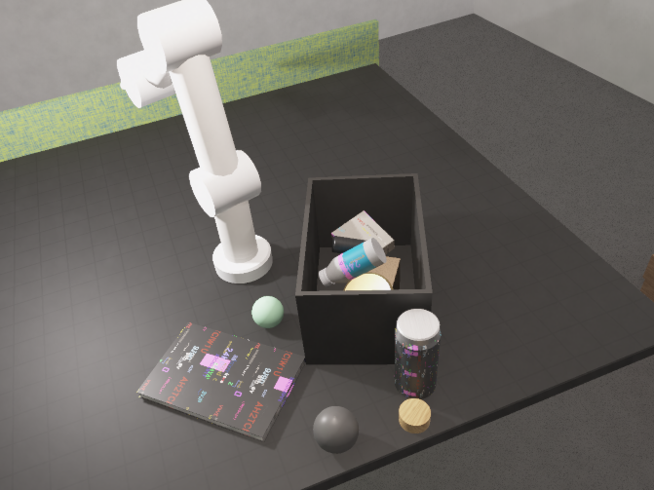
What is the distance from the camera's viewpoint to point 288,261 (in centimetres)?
116.3

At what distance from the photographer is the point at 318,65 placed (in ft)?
5.69

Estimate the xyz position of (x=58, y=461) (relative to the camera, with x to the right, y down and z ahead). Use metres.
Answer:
(-0.410, 0.331, 0.864)

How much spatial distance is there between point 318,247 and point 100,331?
44.0 centimetres

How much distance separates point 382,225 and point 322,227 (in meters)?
0.12

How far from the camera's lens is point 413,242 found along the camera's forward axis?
1.08 meters

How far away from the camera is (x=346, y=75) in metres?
1.76

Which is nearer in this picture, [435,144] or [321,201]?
[321,201]

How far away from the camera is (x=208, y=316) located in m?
1.07

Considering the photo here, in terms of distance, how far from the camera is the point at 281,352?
974mm

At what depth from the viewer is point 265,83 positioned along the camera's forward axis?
170.4cm

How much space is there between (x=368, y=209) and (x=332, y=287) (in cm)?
16.4

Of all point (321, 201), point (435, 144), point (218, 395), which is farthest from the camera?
point (435, 144)

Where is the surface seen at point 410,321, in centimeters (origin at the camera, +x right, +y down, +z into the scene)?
(12.0, 11.0, 82.9)

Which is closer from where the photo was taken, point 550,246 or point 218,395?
point 218,395

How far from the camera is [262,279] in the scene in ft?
3.71

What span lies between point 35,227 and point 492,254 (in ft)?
3.31

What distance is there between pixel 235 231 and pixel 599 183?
85.81 inches

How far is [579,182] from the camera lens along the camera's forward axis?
2719mm

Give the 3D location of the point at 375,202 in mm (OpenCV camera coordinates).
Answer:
(92, -81, 1100)

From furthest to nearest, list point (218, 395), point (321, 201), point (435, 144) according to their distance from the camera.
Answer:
point (435, 144) > point (321, 201) > point (218, 395)

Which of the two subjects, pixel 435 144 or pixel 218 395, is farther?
pixel 435 144

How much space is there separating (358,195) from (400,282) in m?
0.18
